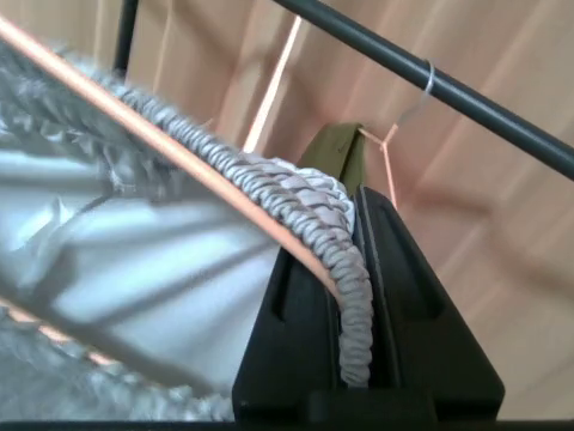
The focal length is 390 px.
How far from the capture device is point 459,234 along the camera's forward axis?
0.594 meters

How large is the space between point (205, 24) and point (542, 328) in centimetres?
71.8

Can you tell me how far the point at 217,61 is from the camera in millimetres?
642

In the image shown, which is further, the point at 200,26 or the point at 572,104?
the point at 200,26

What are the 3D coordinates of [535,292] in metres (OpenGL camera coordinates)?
(0.383, -0.119, -0.577)

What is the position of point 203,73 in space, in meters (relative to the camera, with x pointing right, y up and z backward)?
(-0.137, 0.236, -0.662)

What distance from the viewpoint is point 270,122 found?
659mm

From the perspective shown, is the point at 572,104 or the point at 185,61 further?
the point at 185,61

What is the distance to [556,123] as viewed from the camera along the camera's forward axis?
46.6 cm

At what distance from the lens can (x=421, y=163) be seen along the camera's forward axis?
1.842 ft

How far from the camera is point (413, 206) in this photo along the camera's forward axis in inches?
23.90

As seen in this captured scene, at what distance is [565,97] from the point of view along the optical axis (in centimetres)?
45.2

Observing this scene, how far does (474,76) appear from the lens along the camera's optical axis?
0.472 meters

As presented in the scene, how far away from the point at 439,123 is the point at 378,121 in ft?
0.300

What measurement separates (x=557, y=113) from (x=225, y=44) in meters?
0.481

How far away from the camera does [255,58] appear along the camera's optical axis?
61.5 centimetres

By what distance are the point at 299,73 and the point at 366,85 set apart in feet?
0.347

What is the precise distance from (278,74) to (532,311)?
21.56 inches

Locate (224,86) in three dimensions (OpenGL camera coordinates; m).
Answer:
(-0.104, 0.215, -0.663)

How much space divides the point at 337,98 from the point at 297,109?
7.1 cm
